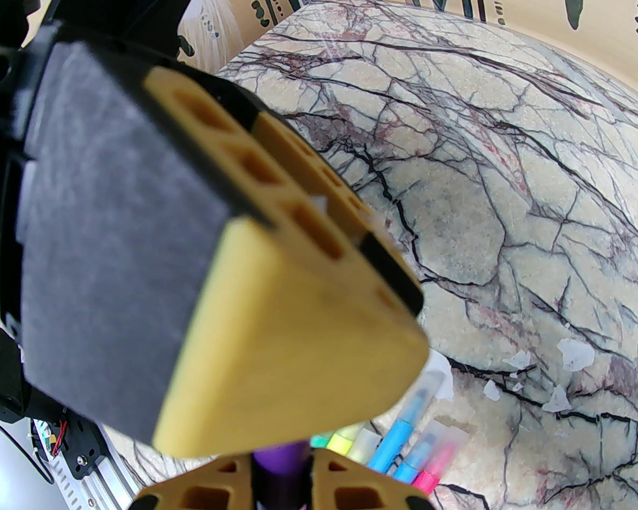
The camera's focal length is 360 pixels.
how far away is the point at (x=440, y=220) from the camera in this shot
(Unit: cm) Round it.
28cm.
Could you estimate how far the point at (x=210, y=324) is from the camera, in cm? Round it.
3cm.
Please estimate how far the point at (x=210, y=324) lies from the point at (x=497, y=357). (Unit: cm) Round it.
24cm.
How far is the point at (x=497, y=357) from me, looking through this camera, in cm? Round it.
22cm.
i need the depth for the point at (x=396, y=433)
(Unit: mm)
211mm.
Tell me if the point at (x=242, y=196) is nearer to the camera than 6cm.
Yes.
